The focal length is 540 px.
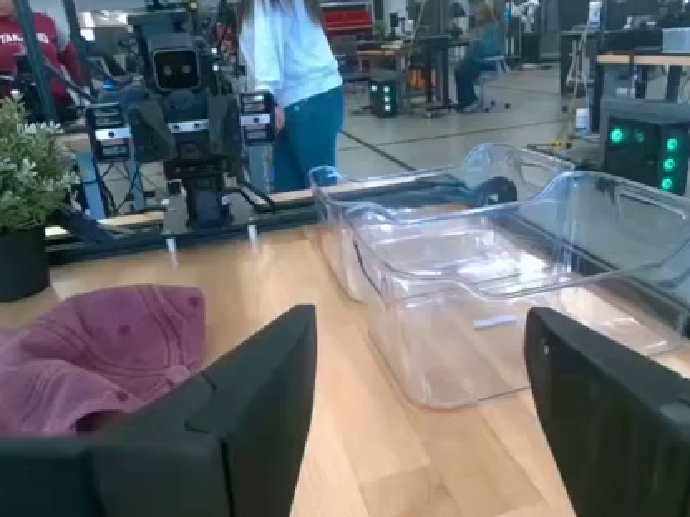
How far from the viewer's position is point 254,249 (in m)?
0.693

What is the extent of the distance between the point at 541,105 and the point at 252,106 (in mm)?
4644

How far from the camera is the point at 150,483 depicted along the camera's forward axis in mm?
45

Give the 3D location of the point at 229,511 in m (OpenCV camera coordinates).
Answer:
(-0.014, 0.030, 0.064)

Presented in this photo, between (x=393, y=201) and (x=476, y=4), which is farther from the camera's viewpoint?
(x=476, y=4)

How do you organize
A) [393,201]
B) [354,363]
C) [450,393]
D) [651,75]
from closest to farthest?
1. [450,393]
2. [354,363]
3. [393,201]
4. [651,75]

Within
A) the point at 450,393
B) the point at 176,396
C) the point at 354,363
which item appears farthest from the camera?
the point at 354,363

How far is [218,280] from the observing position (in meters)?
0.613

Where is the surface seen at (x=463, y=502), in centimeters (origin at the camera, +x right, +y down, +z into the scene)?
(6.5, 13.4, 29.2)

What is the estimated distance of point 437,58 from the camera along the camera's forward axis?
4.882 meters

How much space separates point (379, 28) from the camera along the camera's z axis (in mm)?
4885

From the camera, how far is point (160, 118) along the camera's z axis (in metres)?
0.527

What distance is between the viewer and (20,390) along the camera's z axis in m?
0.336

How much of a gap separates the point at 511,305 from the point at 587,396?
28.5 centimetres

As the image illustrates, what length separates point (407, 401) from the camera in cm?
37.9

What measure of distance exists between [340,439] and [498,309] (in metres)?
0.135

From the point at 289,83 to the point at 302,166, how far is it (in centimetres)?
34.4

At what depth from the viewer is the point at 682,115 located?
3056mm

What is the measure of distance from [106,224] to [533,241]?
59.3cm

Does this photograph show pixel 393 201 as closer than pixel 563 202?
No

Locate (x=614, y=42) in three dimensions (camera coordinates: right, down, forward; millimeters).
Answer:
(1740, -1396, 3344)

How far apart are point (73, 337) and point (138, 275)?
0.813ft

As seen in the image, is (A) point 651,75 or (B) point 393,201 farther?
(A) point 651,75
